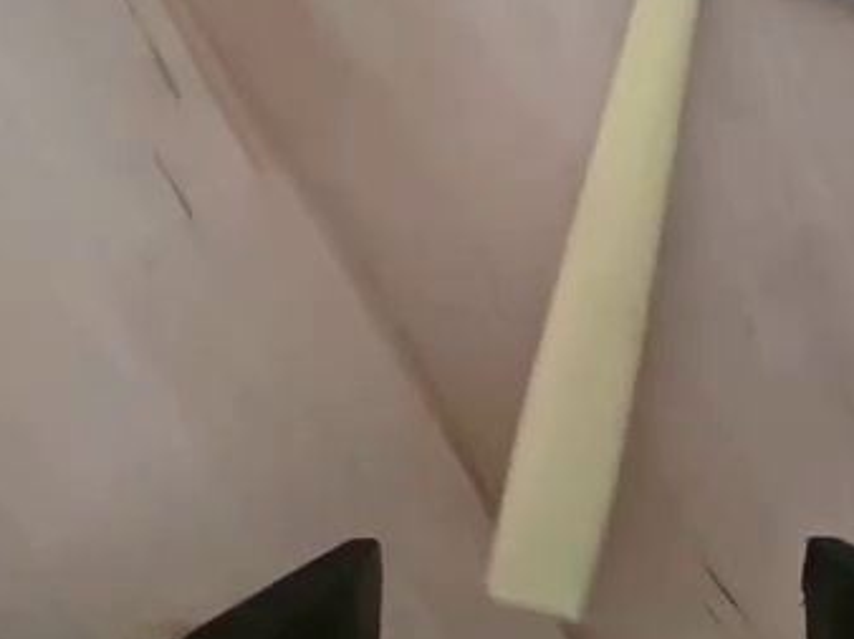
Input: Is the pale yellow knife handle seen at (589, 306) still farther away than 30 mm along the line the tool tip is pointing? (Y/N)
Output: Y
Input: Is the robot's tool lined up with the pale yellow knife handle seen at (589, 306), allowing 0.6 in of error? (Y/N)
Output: N
